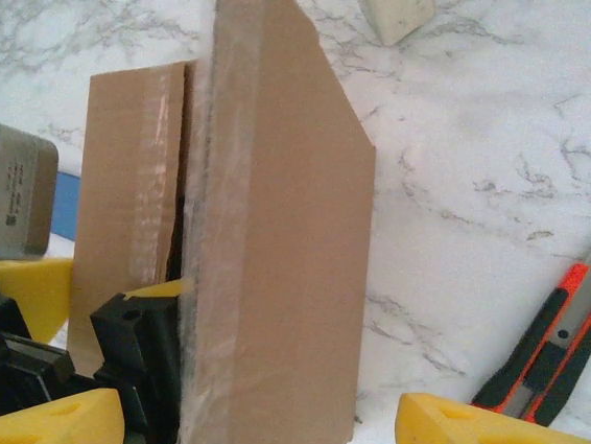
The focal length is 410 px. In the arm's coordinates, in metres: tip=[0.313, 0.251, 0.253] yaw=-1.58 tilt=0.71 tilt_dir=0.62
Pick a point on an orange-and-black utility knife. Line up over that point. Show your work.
Orange-and-black utility knife: pixel (532, 387)
Where the gripper would land: (408, 338)
Gap right in the image ≈ 0.074 m
Gap up in the image ≈ -0.025 m
Image right, in the arm's axes = (cos(yaw), sin(yaw)) = (cos(-1.58), sin(-1.58)) = (-0.009, -1.000)
Image up, in the arm's axes = (-sin(yaw), cos(yaw)) = (1.000, -0.009)
Move = gap right × image right + gap up × image up = 0.074 × (-0.009, -1.000) + (-0.025) × (1.000, -0.009) = (-0.026, -0.074) m
Target = tip + move = (0.313, 0.251) + (-0.026, -0.074) = (0.287, 0.177) m
Length of the move = √((-0.026)² + (-0.074)²) = 0.078 m
Lined up before moving (within 0.02 m)? 0.078 ≥ 0.02, so no
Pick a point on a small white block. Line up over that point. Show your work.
Small white block: pixel (393, 18)
Where the gripper would land: (408, 338)
Gap right in the image ≈ 0.007 m (measured parallel to the ground, though from here the point appears left of the landing spot)
Gap up in the image ≈ 0.226 m
Image right, in the arm's axes = (cos(yaw), sin(yaw)) = (cos(-1.58), sin(-1.58)) = (-0.009, -1.000)
Image up, in the arm's axes = (-sin(yaw), cos(yaw)) = (1.000, -0.009)
Move = gap right × image right + gap up × image up = 0.007 × (-0.009, -1.000) + 0.226 × (1.000, -0.009) = (0.226, -0.009) m
Target = tip + move = (0.313, 0.251) + (0.226, -0.009) = (0.539, 0.242) m
Length of the move = √(0.226² + (-0.009)²) = 0.226 m
Lined up before moving (within 0.02 m)? 0.226 ≥ 0.02, so no
